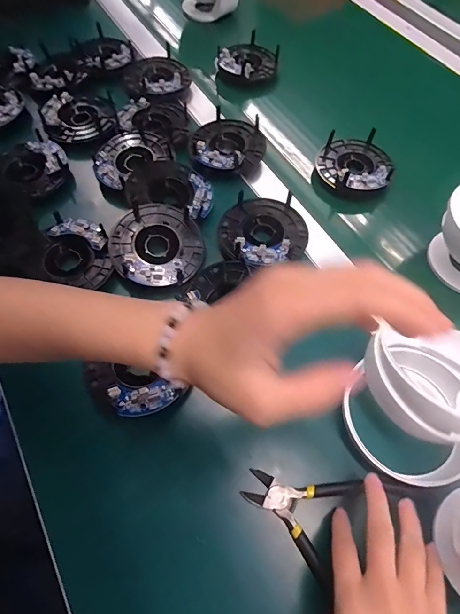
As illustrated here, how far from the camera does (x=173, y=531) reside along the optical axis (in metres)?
0.369

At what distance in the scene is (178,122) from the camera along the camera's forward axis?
1.667ft

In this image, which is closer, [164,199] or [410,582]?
[410,582]

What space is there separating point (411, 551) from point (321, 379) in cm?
18.4

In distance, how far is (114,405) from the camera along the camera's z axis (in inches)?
12.62

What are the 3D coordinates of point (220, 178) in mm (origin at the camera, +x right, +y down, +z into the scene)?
(-12, -161, 464)

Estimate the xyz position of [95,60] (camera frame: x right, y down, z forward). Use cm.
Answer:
(-20.1, -36.9, 55.4)

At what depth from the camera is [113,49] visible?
0.565 metres

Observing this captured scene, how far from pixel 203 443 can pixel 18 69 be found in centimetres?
58.2

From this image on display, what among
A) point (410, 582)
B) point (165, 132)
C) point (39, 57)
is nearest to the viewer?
point (410, 582)

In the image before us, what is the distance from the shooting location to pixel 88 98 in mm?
524

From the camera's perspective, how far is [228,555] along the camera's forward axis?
1.147 ft

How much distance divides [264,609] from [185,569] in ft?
0.265

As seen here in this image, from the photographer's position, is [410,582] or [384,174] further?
[384,174]

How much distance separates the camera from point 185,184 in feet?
1.492

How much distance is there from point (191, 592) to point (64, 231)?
0.385 meters

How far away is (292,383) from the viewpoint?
17.0 centimetres

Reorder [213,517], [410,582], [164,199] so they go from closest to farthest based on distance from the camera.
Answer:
1. [410,582]
2. [213,517]
3. [164,199]

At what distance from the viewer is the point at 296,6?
81.4 cm

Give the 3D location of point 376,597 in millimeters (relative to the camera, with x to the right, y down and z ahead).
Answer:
(93, 184, 235)

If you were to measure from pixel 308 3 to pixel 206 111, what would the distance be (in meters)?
0.445

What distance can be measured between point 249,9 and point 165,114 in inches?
22.40

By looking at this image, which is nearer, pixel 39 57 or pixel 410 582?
pixel 410 582
